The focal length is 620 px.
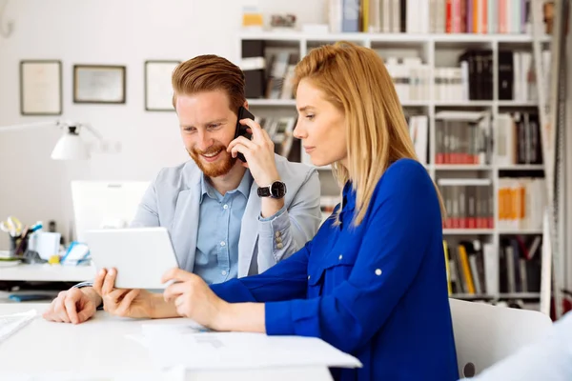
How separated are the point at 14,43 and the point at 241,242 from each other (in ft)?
11.3

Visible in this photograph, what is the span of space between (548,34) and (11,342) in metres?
3.95

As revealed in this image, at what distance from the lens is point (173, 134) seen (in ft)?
14.6

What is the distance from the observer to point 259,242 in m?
1.61

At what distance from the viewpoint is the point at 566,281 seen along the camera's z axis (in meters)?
4.25

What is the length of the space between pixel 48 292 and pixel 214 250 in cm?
129

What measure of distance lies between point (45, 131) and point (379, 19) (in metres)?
2.47

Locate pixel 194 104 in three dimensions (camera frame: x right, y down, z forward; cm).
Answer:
(-26, -24, 174)

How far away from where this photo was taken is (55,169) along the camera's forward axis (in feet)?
14.5

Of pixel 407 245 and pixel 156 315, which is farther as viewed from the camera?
pixel 156 315

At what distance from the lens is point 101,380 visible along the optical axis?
89 centimetres

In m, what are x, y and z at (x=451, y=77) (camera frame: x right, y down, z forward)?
(1.10, -0.75, 4.12)

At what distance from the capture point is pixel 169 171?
1869 mm

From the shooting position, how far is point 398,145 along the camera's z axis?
125 centimetres

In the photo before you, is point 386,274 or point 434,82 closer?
point 386,274

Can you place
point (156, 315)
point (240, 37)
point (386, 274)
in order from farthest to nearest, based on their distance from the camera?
point (240, 37)
point (156, 315)
point (386, 274)

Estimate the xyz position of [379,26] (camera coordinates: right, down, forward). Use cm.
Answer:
(62, -109, 410)

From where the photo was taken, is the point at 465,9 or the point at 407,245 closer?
the point at 407,245

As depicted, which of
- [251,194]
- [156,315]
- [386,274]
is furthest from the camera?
[251,194]

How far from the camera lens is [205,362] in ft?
3.02

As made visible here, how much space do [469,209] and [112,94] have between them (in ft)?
8.58

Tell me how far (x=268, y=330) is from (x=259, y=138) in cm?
70

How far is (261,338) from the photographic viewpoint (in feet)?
3.52
